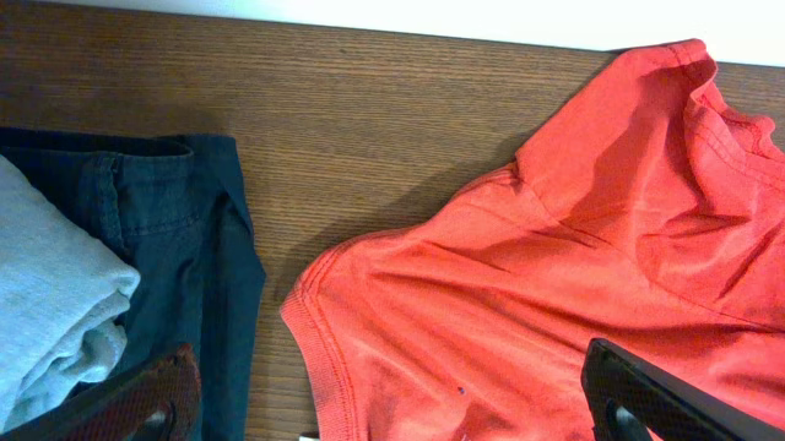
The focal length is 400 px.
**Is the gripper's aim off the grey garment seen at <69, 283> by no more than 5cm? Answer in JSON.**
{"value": false}

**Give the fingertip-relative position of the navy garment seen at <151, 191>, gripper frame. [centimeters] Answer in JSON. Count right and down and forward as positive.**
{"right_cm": -11.4, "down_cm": -0.2, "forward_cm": 10.4}

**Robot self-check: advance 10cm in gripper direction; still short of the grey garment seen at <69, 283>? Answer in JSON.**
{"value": false}

